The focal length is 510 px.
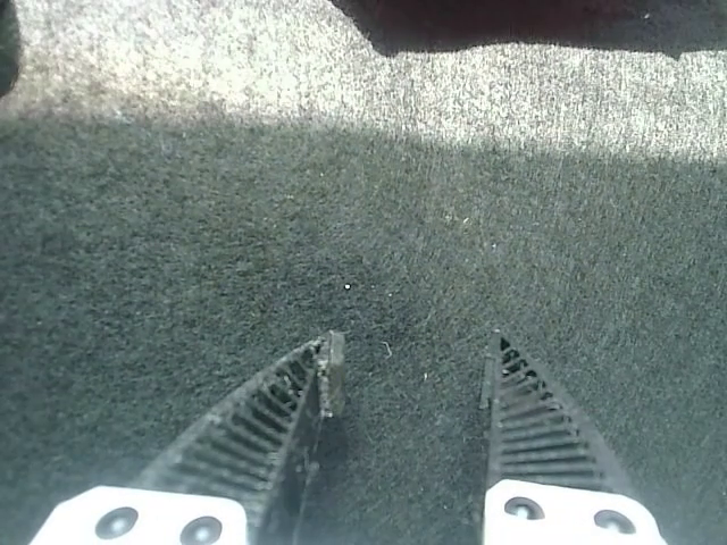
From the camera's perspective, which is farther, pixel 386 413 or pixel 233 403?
pixel 386 413

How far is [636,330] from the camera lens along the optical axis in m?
0.17

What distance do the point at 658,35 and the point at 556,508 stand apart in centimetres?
17.7

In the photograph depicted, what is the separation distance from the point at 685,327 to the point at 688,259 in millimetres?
23

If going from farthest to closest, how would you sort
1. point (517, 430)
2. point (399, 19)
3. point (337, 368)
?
point (399, 19) > point (337, 368) > point (517, 430)

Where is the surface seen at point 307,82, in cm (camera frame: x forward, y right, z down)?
(15.3, -1.5, -5.4)

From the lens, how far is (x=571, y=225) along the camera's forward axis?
169 mm

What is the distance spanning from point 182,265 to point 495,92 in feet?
0.36

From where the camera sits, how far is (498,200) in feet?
0.54

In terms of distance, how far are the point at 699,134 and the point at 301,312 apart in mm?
154

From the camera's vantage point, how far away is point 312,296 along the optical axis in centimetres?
14.9

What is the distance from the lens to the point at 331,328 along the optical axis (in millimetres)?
150

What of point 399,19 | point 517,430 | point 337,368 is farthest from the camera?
point 399,19

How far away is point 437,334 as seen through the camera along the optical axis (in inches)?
6.15

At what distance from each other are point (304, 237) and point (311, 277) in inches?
0.46

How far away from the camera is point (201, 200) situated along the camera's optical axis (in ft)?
0.47

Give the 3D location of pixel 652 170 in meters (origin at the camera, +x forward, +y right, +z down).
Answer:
(0.178, 0.101, -0.033)

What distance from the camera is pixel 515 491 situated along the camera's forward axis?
0.08 meters

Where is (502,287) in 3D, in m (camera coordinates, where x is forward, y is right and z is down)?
(0.162, 0.045, 0.007)

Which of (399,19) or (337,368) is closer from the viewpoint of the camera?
(337,368)

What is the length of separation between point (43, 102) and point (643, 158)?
0.608 ft

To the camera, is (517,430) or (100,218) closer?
(517,430)

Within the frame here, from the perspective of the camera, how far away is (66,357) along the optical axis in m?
0.14
